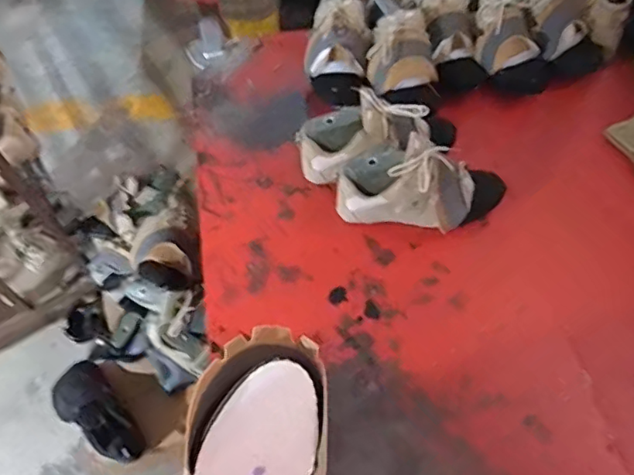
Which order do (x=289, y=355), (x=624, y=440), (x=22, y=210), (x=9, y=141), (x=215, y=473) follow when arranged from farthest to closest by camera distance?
(x=22, y=210)
(x=9, y=141)
(x=624, y=440)
(x=289, y=355)
(x=215, y=473)

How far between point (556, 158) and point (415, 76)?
289 millimetres

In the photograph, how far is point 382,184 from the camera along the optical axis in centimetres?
86.5

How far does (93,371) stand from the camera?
1.360 m

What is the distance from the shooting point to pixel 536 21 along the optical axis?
1.013m

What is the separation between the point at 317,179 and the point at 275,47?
1.166 ft

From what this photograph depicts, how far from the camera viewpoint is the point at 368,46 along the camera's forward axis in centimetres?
100.7

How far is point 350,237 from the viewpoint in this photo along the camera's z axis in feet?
2.979

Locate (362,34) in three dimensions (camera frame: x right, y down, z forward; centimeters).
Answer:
(8.2, -36.2, 101.2)

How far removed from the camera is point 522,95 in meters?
1.038

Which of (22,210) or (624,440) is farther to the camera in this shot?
(22,210)

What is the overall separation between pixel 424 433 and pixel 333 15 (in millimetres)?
703

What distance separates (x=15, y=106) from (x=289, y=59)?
551 mm

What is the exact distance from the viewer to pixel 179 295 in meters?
1.174

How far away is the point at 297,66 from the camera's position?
3.706 feet

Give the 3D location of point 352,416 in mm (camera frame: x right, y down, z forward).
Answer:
(49, 244, 774)

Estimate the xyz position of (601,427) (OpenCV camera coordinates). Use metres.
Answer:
(0.387, 0.259, 0.756)

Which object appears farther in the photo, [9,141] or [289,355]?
[9,141]

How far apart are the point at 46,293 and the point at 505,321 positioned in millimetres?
1199

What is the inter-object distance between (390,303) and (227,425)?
457 millimetres

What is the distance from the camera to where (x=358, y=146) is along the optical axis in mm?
896

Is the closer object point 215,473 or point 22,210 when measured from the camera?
point 215,473

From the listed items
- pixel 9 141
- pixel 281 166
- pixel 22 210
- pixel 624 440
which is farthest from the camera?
pixel 22 210
